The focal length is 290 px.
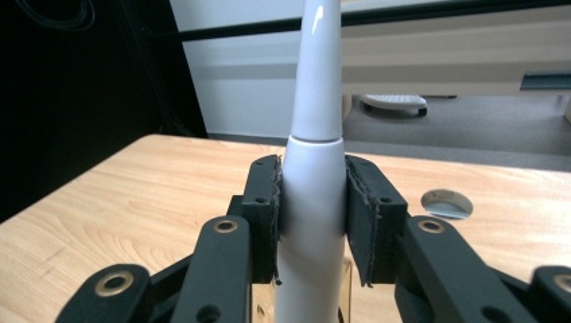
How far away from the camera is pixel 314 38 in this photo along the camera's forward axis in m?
0.083

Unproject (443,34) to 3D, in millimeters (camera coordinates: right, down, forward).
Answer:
(567, -454, 1039)

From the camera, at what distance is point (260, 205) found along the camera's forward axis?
0.074 metres

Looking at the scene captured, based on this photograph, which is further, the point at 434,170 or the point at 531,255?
the point at 434,170

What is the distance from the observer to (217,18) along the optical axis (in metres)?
1.358

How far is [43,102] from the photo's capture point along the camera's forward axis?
1.135m

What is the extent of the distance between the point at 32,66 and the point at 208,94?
2.437ft

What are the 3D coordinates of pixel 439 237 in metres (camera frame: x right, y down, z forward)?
(0.035, 0.017, 0.066)

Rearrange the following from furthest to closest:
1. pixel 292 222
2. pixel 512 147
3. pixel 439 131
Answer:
pixel 439 131 > pixel 512 147 > pixel 292 222

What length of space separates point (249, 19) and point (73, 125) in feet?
2.909

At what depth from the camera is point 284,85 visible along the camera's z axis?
1.401 metres

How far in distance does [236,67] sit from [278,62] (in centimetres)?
23.5

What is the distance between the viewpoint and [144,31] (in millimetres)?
1327

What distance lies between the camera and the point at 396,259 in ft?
0.243

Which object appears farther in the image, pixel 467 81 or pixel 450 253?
pixel 467 81

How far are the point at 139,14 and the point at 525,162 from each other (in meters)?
1.755

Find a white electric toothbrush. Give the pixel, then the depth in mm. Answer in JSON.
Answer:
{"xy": [313, 195], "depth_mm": 88}

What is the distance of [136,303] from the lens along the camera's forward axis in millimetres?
51
